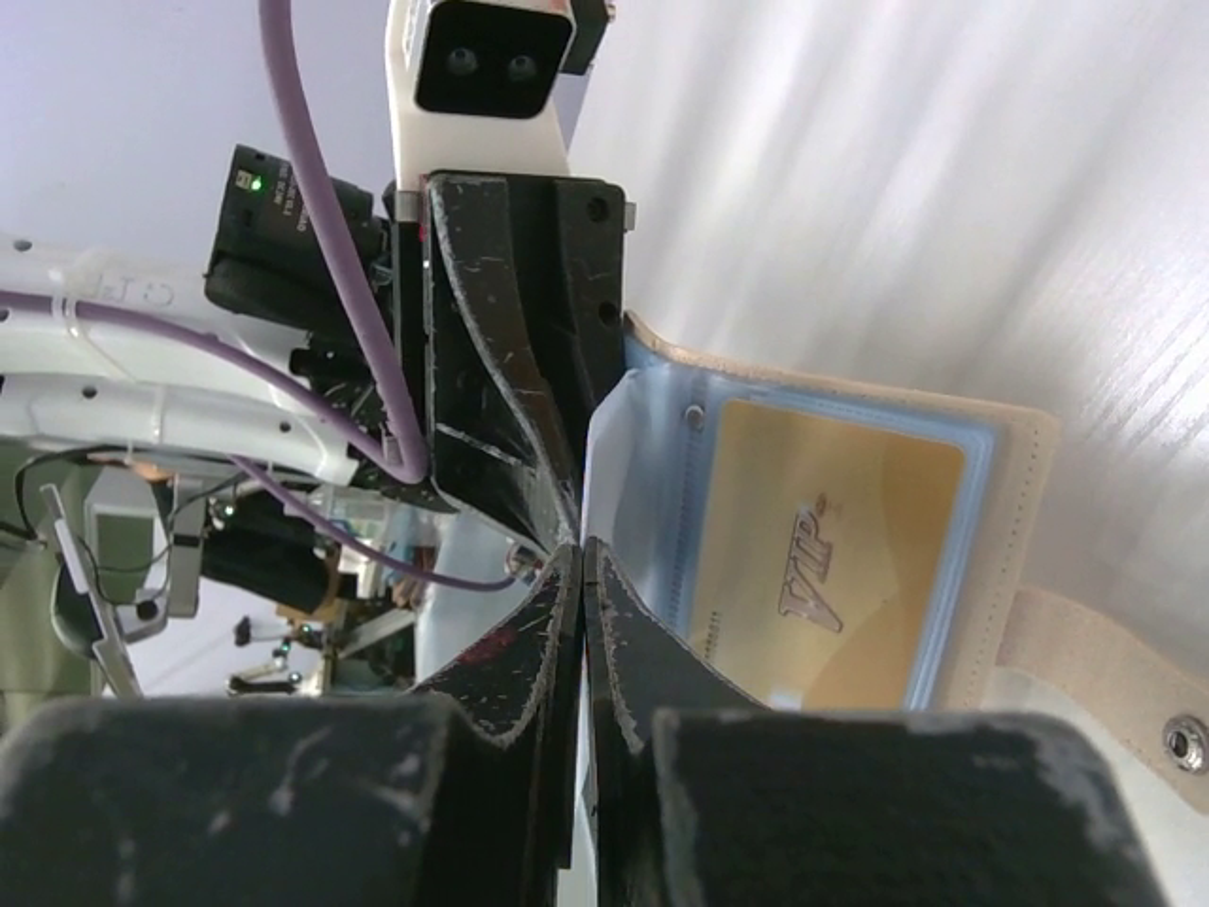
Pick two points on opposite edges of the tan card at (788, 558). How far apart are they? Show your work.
Actual size: about 5.7 cm
Endpoints: (702, 541), (932, 587)
Size in pixels = sqrt((932 - 702)^2 + (587 - 541)^2) = 235 px
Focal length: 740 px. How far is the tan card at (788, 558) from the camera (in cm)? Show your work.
Depth = focal length * actual size / size in pixels = 740 * 5.7 / 235 = 17.9 cm
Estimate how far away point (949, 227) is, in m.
0.229
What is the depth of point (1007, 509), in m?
0.146
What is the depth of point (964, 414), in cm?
14.7
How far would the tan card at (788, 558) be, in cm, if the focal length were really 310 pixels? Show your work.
Depth = focal length * actual size / size in pixels = 310 * 5.7 / 235 = 7.5 cm
